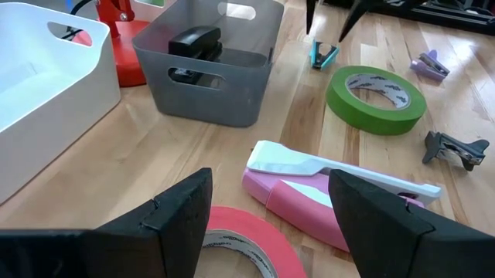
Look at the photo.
Distance of the black stapler at (195, 42) from the gripper fingertips?
[A] 47.1 cm
[B] 25.9 cm
[B]
